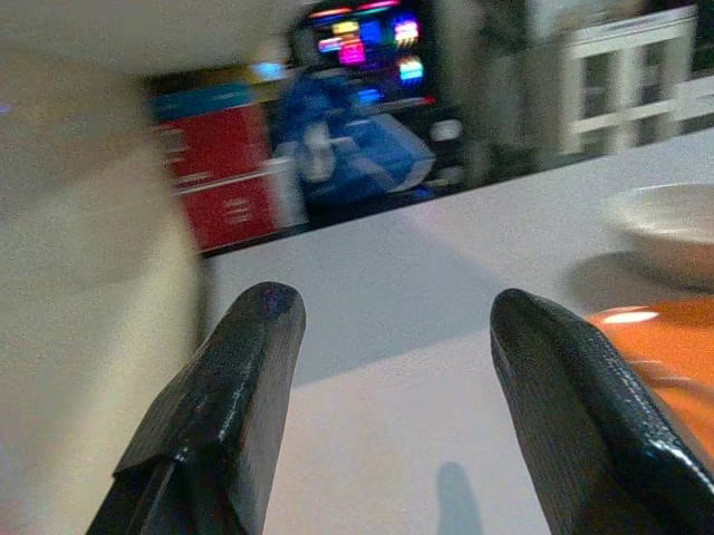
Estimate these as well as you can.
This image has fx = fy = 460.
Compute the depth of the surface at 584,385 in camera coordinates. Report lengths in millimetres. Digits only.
64
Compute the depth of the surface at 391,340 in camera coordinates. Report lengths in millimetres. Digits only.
400
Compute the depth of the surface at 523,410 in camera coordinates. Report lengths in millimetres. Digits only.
88
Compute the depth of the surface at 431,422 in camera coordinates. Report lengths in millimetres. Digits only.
303
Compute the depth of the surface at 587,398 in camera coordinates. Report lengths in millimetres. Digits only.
63
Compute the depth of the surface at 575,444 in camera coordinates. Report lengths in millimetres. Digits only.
66
